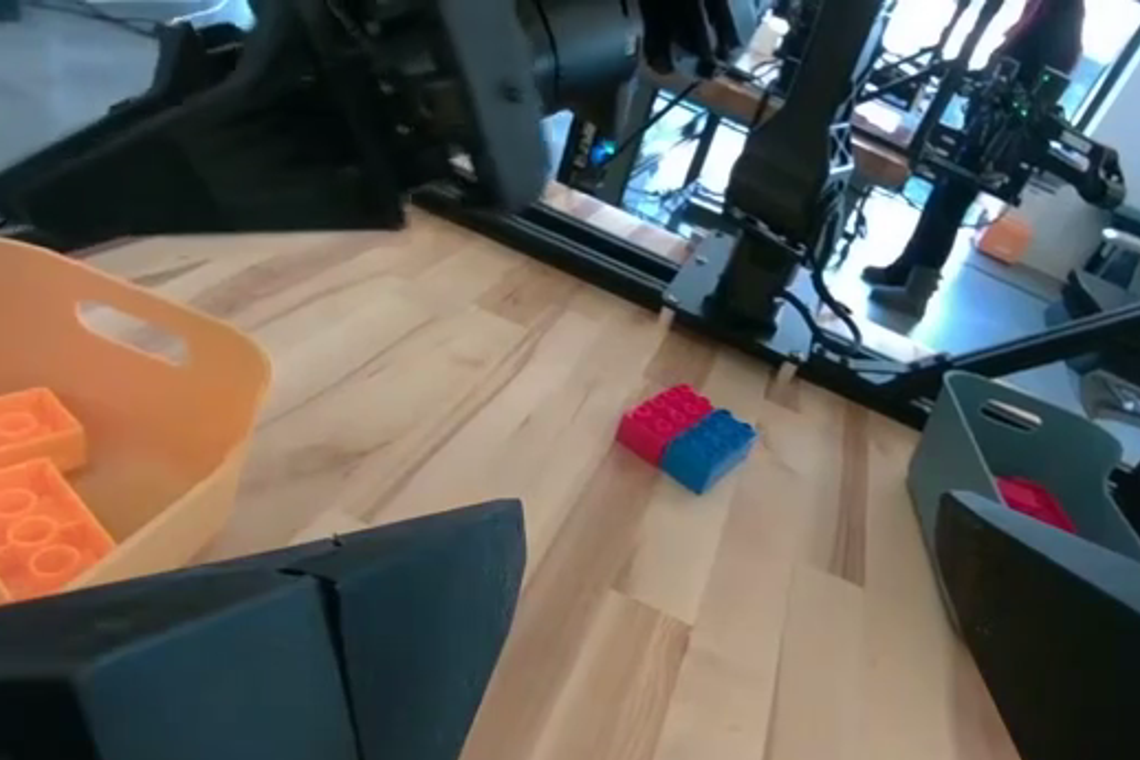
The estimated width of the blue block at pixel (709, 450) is 3.4 cm.
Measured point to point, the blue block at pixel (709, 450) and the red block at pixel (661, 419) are 3.6 cm apart.
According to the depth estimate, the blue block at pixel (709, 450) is 42.2 cm from the camera.
